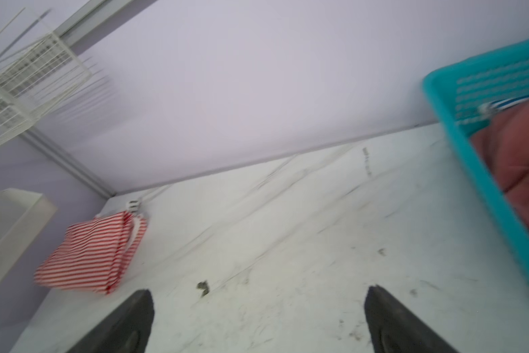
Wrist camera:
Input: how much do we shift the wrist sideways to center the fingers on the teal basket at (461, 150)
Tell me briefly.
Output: Looks like 22.9 centimeters right.
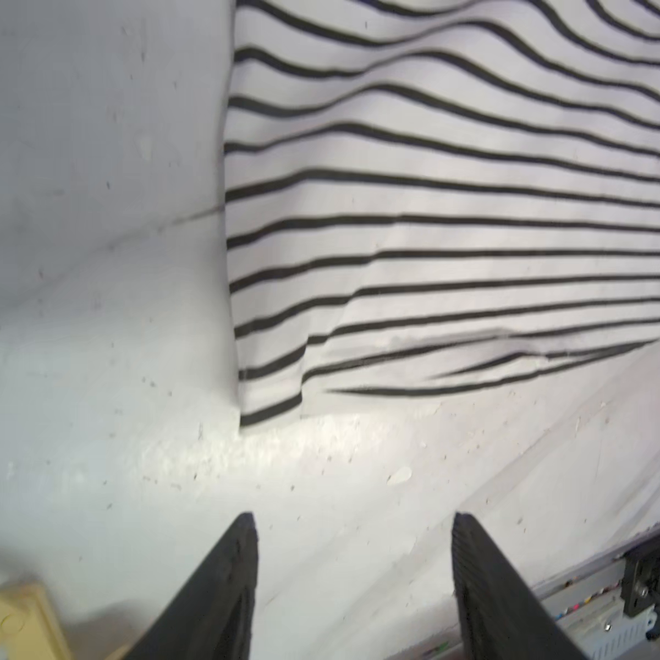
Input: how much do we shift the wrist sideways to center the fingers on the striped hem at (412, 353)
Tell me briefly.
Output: Looks like 3.3 centimeters right.
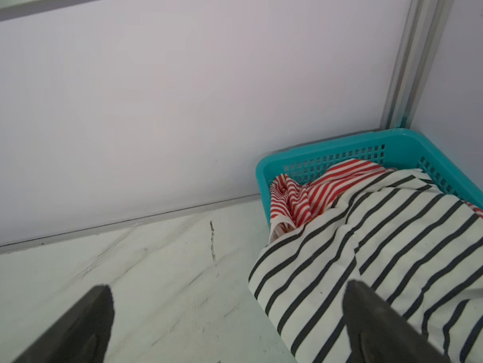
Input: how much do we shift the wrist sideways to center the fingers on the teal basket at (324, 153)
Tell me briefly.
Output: Looks like 15.9 centimeters right.
